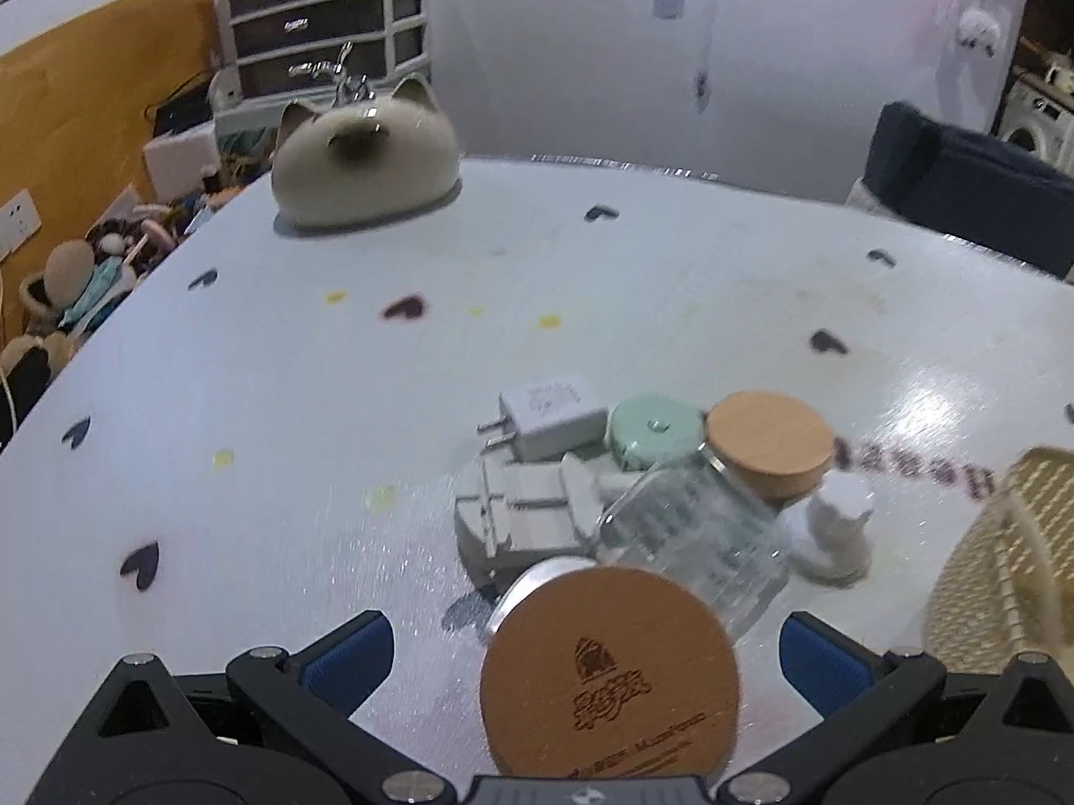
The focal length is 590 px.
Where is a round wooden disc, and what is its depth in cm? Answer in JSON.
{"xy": [611, 674], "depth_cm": 20.8}
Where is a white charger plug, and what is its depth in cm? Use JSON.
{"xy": [550, 419], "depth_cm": 28.7}
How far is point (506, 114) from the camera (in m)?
1.03
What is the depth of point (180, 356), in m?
0.35
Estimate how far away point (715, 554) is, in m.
0.24
